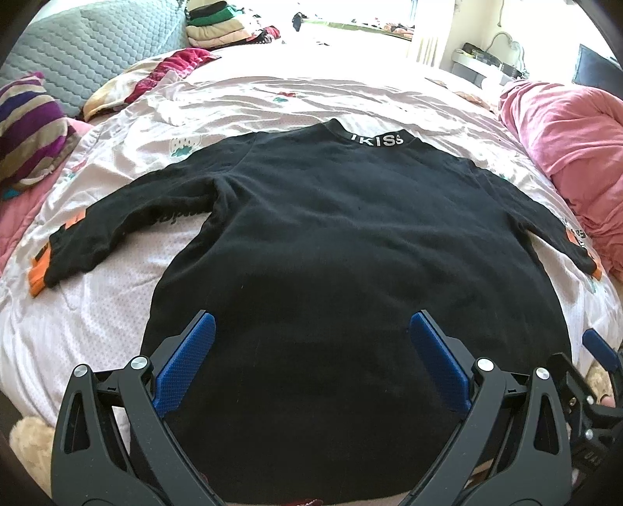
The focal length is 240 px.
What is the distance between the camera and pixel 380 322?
0.163m

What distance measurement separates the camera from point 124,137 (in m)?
0.322

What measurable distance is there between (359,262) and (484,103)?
110.8cm

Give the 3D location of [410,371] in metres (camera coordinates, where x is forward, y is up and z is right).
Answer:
(0.142, -0.087, 0.070)

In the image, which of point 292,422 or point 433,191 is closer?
point 292,422

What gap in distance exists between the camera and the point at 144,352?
124 millimetres

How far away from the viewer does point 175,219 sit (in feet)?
0.719

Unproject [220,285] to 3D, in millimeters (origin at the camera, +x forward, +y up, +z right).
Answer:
(159, -27, -63)

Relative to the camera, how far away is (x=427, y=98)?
0.535 m

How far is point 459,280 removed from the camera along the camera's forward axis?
0.193m

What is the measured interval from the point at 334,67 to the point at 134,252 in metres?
0.911

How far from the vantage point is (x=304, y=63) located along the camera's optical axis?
2.464 ft

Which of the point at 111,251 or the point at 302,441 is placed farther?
the point at 111,251

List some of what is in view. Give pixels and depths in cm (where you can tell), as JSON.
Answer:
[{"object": "striped pillow", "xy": [30, 129]}, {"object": "black sweater", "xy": [331, 241], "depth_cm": 20.9}, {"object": "bed", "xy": [116, 295], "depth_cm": 16.3}]

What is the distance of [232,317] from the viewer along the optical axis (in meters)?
0.151

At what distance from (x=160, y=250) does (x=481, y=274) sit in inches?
12.49

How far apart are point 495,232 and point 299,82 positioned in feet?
1.831

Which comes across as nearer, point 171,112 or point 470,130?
point 171,112
